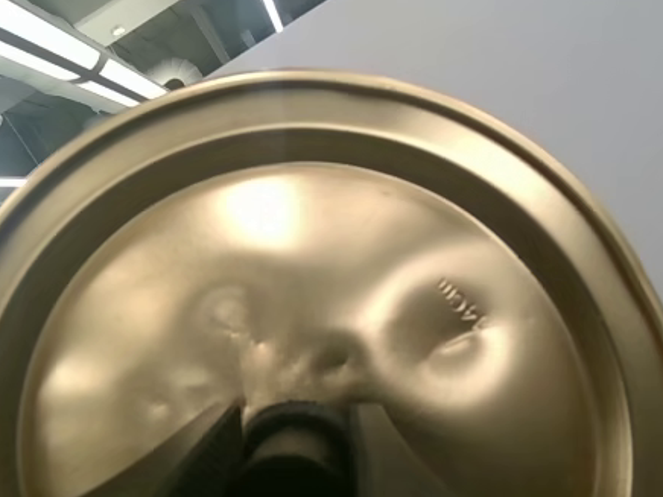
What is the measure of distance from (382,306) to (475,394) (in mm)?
30

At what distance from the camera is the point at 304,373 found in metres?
0.14

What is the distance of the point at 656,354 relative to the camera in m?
0.13

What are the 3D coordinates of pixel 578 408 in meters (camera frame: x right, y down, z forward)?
(0.059, 0.038, 0.136)

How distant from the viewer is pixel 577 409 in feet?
0.45

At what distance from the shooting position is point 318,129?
143 mm

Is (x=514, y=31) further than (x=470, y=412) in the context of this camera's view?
Yes

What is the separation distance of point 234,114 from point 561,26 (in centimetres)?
31.9

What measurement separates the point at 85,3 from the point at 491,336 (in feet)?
6.95

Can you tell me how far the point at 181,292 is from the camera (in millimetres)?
143

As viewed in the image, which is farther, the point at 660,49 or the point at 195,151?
the point at 660,49

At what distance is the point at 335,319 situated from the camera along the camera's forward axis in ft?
0.46

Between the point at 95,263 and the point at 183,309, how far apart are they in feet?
0.08

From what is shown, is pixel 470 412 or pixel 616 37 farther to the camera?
pixel 616 37

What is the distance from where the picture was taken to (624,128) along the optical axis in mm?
375

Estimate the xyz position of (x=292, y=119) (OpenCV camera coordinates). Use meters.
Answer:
(-0.009, -0.031, 0.143)

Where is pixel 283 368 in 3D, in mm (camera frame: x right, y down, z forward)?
(-11, 28, 138)

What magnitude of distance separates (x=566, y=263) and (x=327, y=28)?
30.9 centimetres

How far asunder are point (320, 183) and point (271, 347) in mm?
41

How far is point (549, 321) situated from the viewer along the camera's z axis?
0.452 ft

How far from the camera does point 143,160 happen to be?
14.3 cm
